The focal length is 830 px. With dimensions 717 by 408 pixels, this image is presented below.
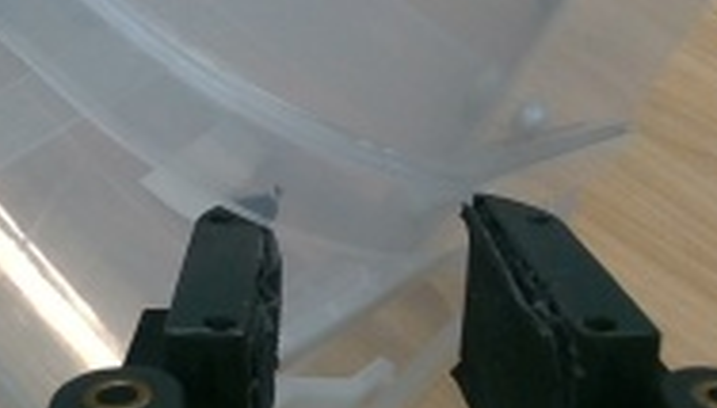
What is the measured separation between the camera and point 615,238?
1.211 ft

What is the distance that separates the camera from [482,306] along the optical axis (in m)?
0.10

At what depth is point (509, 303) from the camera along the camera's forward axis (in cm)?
8.9

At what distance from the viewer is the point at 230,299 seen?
0.267 feet

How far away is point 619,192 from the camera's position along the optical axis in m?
0.39

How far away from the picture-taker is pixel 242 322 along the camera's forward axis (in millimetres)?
78

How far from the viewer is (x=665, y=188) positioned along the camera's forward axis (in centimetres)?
39.3

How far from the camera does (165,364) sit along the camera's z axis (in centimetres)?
7.5

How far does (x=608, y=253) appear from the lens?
36.4 cm
